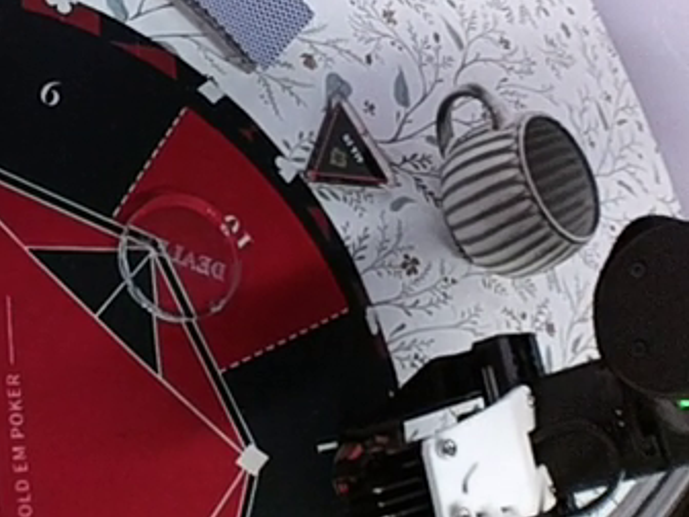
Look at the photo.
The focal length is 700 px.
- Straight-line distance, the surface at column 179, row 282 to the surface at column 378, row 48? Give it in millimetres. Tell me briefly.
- Looks like 229mm.
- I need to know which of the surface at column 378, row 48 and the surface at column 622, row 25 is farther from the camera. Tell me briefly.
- The surface at column 622, row 25 is further away.
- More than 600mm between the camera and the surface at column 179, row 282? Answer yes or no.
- no
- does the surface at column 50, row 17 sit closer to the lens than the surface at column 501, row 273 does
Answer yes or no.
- yes
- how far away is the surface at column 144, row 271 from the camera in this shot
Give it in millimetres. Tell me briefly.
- Around 309mm.
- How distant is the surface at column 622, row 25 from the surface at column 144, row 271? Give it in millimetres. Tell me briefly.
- Approximately 681mm.
